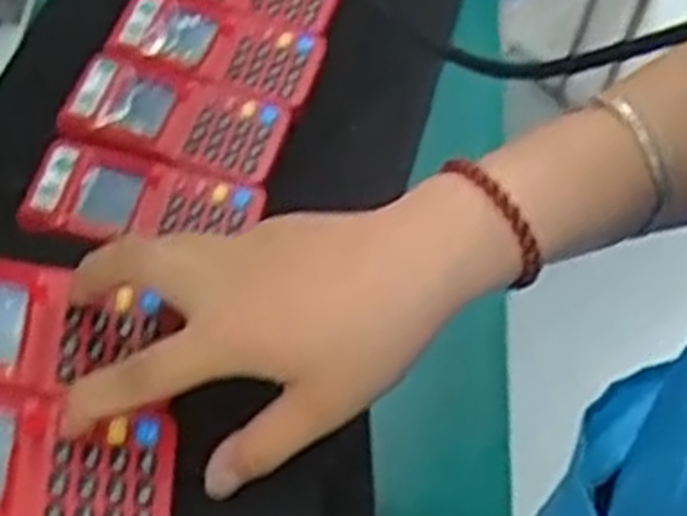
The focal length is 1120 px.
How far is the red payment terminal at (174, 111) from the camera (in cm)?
60.9
